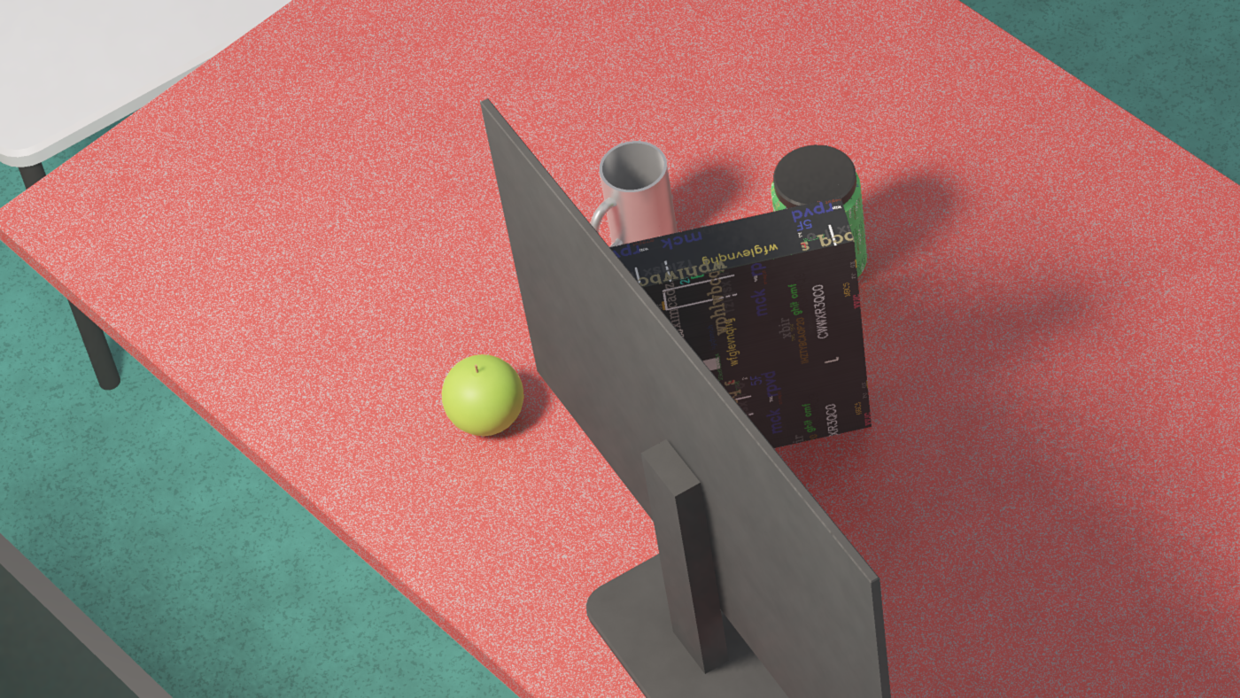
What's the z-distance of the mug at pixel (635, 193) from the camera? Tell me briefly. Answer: It's 3.33 m away.
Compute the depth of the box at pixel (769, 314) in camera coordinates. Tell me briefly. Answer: About 3.11 m from the camera.
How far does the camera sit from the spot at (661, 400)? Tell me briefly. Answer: Somewhere near 2.89 m.
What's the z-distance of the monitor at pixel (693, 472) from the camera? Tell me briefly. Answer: Maybe 2.91 m.
